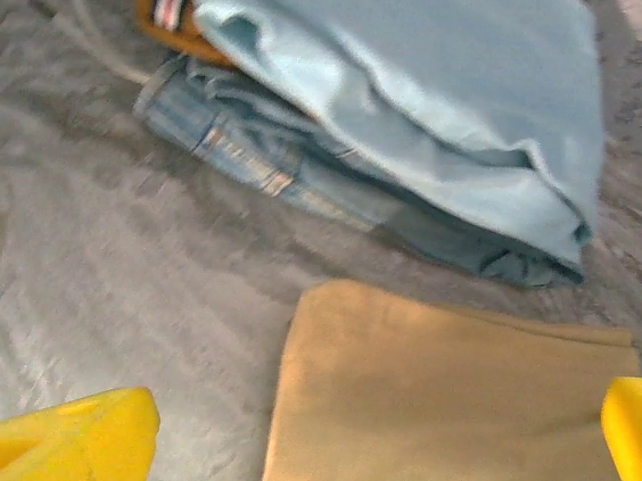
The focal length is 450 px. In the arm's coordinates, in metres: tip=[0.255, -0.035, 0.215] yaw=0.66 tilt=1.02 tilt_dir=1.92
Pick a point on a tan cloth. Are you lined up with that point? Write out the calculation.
Tan cloth: at (416, 406)
Spot straight below the gripper: (215, 453)
Error right in the picture ≈ 0.114 m
Error up in the picture ≈ 0.029 m
Picture right, in the arm's axes = (cos(yaw), sin(yaw)) = (cos(0.66), sin(0.66)) = (0.790, 0.613)
Picture up, in the arm's axes = (-sin(yaw), cos(yaw)) = (-0.613, 0.790)
Move = error right × picture right + error up × picture up = 0.114 × (0.790, 0.613) + 0.029 × (-0.613, 0.790) = (0.072, 0.093) m
Goal = tip + move = (0.255, -0.035) + (0.072, 0.093) = (0.327, 0.058) m
Distance to move = √(0.072² + 0.093²) = 0.118 m
Lined up (within 0.02 m)? 0.118 ≥ 0.02, so no
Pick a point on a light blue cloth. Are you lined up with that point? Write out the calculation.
Light blue cloth: at (453, 74)
Spot straight below the gripper: (215, 453)
Error right in the picture ≈ 0.098 m
Error up in the picture ≈ 0.231 m
Picture right, in the arm's axes = (cos(yaw), sin(yaw)) = (cos(0.66), sin(0.66)) = (0.790, 0.613)
Picture up, in the arm's axes = (-sin(yaw), cos(yaw)) = (-0.613, 0.790)
Move = error right × picture right + error up × picture up = 0.098 × (0.790, 0.613) + 0.231 × (-0.613, 0.790) = (-0.064, 0.243) m
Goal = tip + move = (0.255, -0.035) + (-0.064, 0.243) = (0.191, 0.208) m
Distance to move = √((-0.064)² + 0.243²) = 0.251 m
Lined up (within 0.02 m)? 0.251 ≥ 0.02, so no
